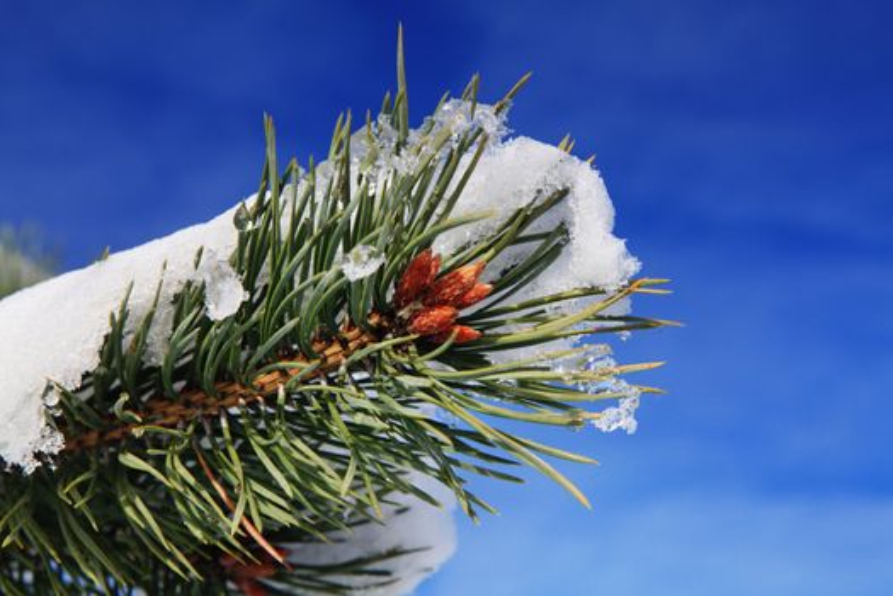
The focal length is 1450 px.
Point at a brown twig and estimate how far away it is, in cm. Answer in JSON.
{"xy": [232, 390], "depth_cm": 27.7}
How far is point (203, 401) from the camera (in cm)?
27.9
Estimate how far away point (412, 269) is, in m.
0.262
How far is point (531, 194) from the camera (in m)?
0.265
